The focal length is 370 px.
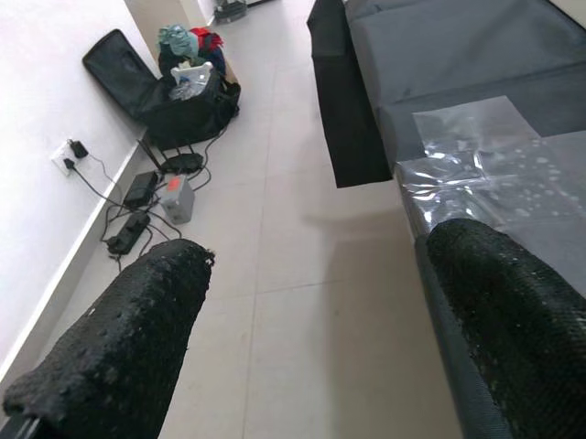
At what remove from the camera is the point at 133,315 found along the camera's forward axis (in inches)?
2.61

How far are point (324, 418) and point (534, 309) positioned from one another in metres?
0.87

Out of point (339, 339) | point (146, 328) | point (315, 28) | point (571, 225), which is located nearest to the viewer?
point (146, 328)

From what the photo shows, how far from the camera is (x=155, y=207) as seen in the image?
152.8 centimetres

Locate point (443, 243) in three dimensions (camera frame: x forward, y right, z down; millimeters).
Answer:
(96, 40, 4)

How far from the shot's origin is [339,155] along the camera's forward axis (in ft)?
3.06

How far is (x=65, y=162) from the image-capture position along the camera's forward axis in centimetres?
136.4

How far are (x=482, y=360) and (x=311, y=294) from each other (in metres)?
0.97

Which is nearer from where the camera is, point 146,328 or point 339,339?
point 146,328

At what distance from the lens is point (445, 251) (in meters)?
0.09

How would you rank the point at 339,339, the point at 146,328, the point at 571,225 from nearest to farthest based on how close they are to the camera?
the point at 146,328, the point at 571,225, the point at 339,339

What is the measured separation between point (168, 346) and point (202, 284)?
26 mm

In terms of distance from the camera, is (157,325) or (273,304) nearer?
(157,325)

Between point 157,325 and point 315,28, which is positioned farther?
point 315,28

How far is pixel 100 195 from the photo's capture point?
151.7 cm

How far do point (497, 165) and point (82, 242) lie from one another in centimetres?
148.6

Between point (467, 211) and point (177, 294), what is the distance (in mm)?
148

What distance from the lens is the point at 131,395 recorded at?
62mm

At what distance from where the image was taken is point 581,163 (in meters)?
0.18

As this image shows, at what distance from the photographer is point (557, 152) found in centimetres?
18.7

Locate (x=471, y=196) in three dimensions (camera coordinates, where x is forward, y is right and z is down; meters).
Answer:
(0.184, 0.090, -0.015)

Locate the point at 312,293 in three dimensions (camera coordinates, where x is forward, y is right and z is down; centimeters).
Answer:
(103.8, 6.6, 18.4)
